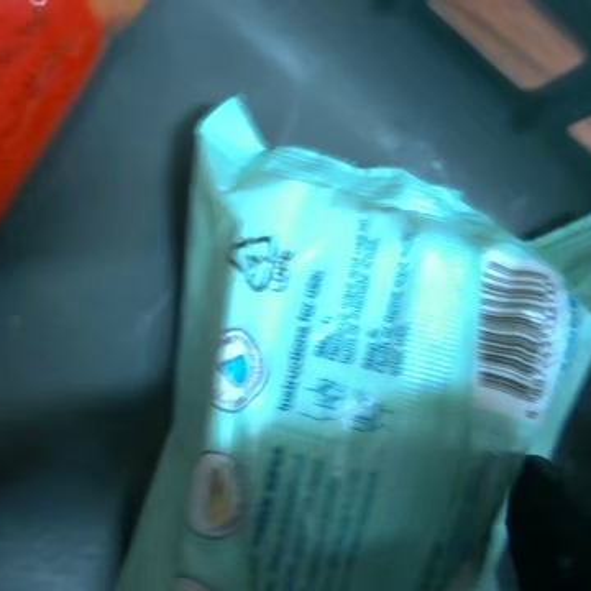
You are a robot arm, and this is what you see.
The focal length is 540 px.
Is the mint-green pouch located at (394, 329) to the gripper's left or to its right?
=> right
